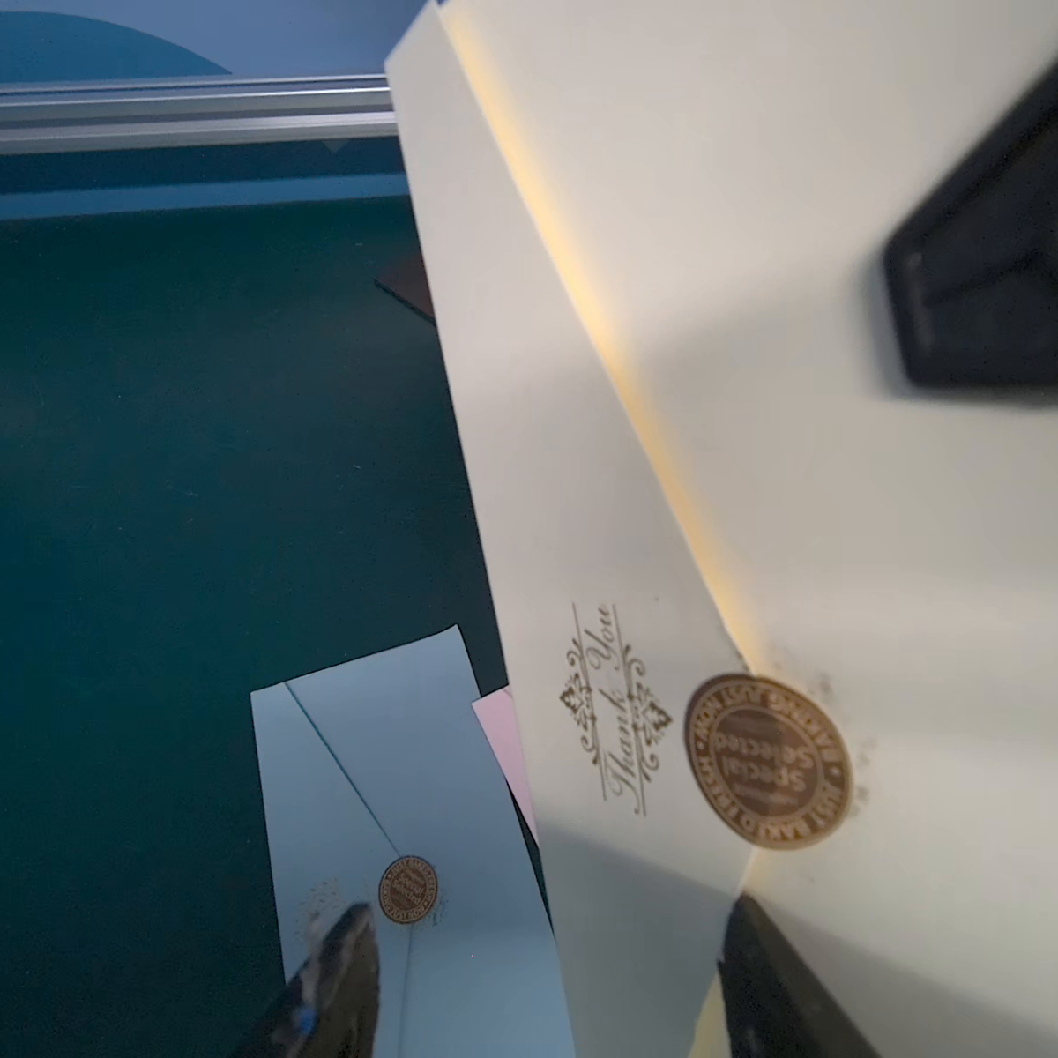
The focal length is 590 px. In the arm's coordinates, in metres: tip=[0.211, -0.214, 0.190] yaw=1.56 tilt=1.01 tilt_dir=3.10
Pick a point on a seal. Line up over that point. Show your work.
Seal: pixel (768, 761)
Going straight down, the gripper lands at: (532, 939)
Gap right in the image: about 0.030 m
Gap up in the image: about 0.015 m
Image right, in the arm's axes = (cos(yaw), sin(yaw)) = (cos(1.56), sin(1.56)) = (0.011, 1.000)
Image up, in the arm's axes = (-sin(yaw), cos(yaw)) = (-1.000, 0.011)
Move = gap right * image right + gap up * image up = 0.030 * (0.011, 1.000) + 0.015 * (-1.000, 0.011) = (-0.015, 0.030) m
Target = tip + move = (0.211, -0.214) + (-0.015, 0.030) = (0.196, -0.184) m
Distance to move = sqrt((-0.015)^2 + 0.030^2) = 0.034 m
Lined up to begin with (within 0.02 m)? 0.034 >= 0.02, so no
